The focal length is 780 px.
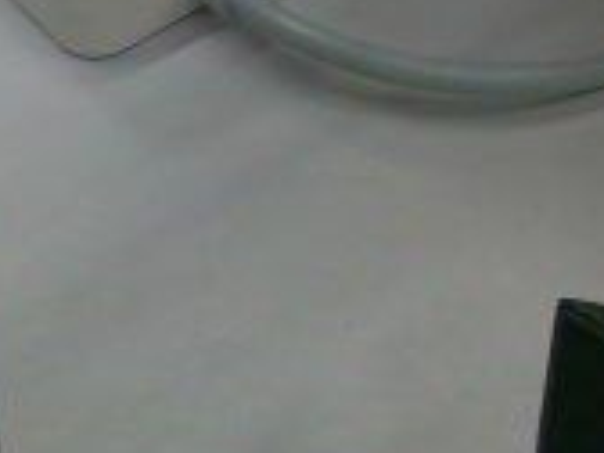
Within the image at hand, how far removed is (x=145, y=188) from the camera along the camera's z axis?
0.568 feet

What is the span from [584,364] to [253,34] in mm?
138

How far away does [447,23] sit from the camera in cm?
20.7

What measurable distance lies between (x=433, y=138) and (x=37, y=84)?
0.10 m

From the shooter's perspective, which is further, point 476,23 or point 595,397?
point 476,23

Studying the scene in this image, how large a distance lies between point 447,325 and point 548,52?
3.28 inches

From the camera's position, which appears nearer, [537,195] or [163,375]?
[163,375]

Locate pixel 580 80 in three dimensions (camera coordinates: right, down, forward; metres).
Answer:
(0.061, -0.032, 0.183)

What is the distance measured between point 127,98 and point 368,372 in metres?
0.09

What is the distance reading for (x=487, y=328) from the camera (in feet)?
0.51

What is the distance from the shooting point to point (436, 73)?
0.18 meters

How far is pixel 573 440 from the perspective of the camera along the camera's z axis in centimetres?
9.3

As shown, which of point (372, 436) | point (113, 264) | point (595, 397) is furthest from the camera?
point (113, 264)

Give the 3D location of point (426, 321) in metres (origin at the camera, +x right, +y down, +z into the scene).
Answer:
(0.024, 0.019, 0.155)

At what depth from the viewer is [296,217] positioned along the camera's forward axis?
16.9 centimetres

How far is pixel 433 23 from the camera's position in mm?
207

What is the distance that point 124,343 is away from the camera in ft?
0.49
